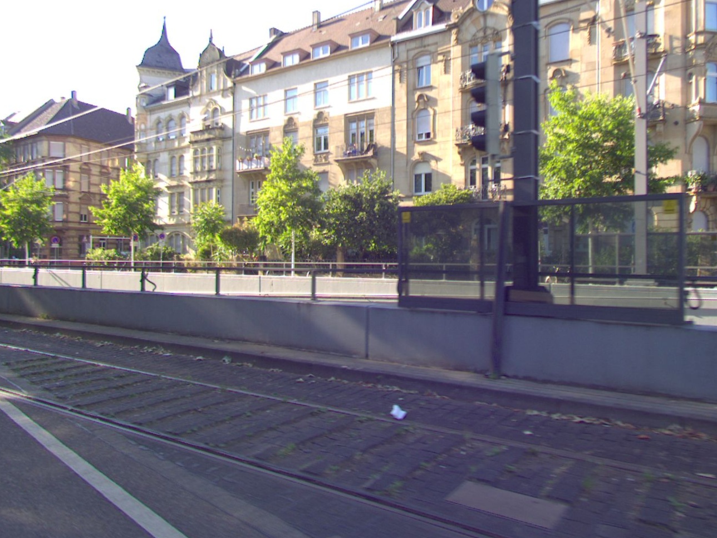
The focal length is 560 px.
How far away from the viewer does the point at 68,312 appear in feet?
36.8

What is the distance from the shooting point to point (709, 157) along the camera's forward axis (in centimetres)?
2845

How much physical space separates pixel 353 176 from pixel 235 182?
12.5 meters

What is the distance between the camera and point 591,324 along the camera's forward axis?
18.0 ft

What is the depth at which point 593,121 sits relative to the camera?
65.7 ft

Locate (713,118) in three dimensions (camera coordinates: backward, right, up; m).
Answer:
(-27.56, 17.93, 7.39)

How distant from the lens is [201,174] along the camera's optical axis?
160 ft

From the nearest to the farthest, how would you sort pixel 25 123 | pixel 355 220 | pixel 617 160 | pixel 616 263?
pixel 616 263 → pixel 617 160 → pixel 355 220 → pixel 25 123

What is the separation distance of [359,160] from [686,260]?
114 feet

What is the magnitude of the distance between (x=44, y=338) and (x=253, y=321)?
4542 mm

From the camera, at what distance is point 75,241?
226ft

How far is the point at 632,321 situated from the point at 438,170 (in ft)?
104

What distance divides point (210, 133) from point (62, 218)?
98.4 ft

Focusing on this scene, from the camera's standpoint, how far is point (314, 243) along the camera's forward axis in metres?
35.0

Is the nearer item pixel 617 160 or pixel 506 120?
pixel 506 120

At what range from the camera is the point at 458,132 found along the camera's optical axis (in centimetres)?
3514

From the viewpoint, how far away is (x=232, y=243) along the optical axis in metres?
39.2

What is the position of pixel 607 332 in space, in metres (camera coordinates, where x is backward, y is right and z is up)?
(-5.37, 2.41, -0.59)

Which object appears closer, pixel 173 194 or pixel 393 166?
pixel 393 166

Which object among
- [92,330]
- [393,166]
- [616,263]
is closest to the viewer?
[616,263]

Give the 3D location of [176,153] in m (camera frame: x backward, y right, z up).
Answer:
(-52.07, -17.18, 10.59)

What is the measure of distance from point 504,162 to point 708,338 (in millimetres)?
29986

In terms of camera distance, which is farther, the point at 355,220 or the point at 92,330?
the point at 355,220
